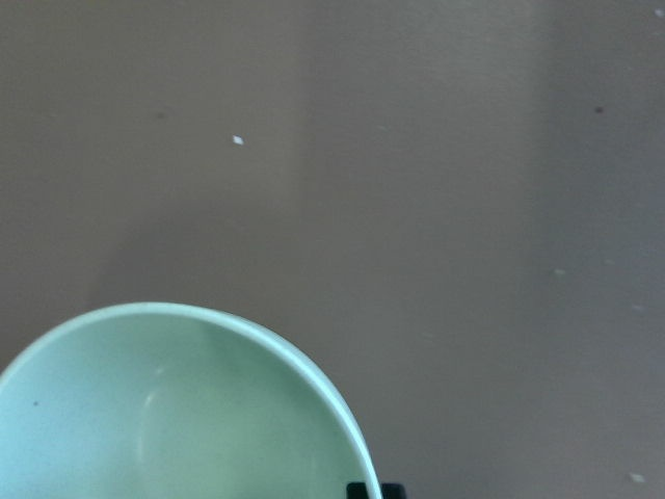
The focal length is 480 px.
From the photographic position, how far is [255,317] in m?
0.21

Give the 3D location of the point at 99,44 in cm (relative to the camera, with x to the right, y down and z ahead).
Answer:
(-10.7, -9.3, 21.9)

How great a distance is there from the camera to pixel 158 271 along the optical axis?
217 mm

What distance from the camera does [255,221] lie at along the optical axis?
8.28 inches

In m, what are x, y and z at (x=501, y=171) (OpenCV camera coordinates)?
(0.068, -0.031, 0.196)

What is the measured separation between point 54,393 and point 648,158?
9.47 inches

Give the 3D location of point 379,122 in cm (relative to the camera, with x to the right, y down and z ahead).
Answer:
(1.9, -5.3, 20.2)

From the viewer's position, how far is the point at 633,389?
190 millimetres

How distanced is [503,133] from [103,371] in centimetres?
18.0

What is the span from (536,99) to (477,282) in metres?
0.08

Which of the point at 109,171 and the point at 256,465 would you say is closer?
the point at 256,465

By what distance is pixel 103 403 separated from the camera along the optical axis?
18.0cm

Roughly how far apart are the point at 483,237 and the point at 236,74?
127 mm

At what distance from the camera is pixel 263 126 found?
8.23 inches

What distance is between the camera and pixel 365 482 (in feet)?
0.58

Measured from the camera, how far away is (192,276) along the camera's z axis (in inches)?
8.45

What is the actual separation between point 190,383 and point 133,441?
0.03 m

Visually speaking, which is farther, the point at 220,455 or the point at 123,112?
the point at 123,112

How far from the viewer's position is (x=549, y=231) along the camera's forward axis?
194mm

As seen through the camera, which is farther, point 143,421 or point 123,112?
point 123,112

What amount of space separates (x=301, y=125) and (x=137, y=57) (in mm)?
82
